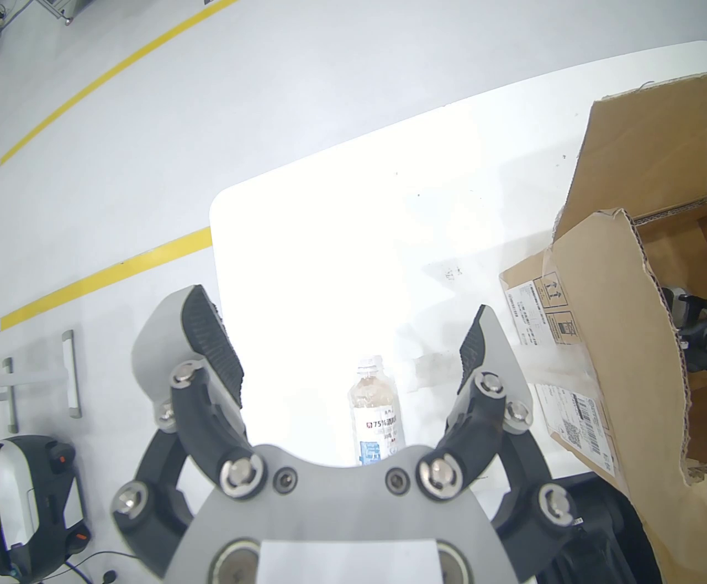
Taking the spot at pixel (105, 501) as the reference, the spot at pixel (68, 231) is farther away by 10.4 inches.
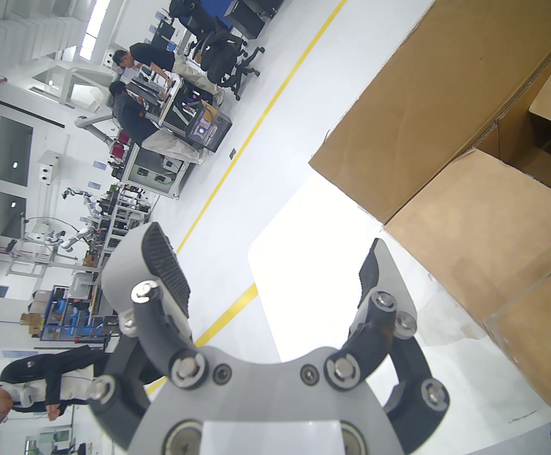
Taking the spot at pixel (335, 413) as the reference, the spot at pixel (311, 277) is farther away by 17.4 inches.
